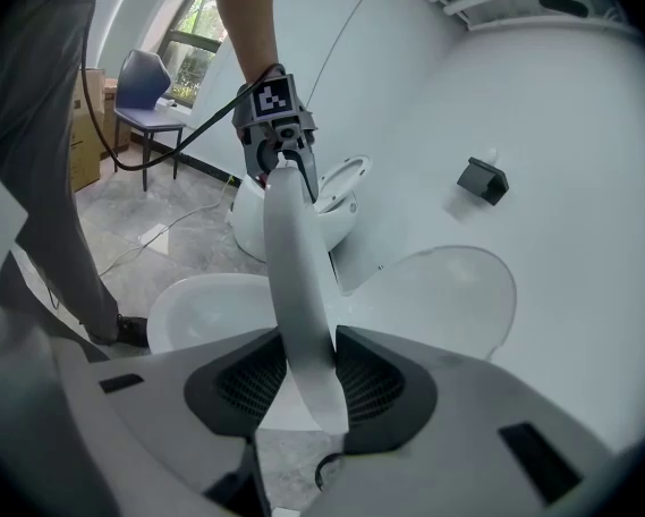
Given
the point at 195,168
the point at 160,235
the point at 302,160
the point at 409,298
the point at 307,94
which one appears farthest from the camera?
the point at 195,168

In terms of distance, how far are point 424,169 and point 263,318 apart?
111.5cm

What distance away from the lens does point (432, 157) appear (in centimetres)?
82.3

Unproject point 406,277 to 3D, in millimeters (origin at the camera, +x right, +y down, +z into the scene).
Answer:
(234, 54, 456)

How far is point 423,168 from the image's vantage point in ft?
2.845

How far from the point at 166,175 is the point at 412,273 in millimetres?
1708

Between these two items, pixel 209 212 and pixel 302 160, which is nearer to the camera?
pixel 302 160

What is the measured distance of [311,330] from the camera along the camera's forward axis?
0.103 meters

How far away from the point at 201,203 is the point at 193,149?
669 millimetres

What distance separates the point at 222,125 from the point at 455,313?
184.4 cm

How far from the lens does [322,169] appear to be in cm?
147.1

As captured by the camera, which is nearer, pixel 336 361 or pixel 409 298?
pixel 336 361

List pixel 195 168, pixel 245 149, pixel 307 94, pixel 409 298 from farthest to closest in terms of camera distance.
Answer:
1. pixel 195 168
2. pixel 307 94
3. pixel 409 298
4. pixel 245 149

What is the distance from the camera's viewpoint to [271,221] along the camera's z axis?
100 millimetres

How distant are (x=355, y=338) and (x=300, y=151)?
0.263m

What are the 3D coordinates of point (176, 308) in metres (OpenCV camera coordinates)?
(-0.287, 0.106, 0.269)

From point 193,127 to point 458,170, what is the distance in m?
1.947

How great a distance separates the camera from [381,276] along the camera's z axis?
0.512 metres

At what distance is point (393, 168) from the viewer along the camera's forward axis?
109.5 centimetres

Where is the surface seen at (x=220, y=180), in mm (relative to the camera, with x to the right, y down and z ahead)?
(-960, -724, 1353)

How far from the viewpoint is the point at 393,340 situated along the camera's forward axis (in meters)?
0.085

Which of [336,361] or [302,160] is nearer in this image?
[336,361]

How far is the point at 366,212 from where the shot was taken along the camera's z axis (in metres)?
1.209
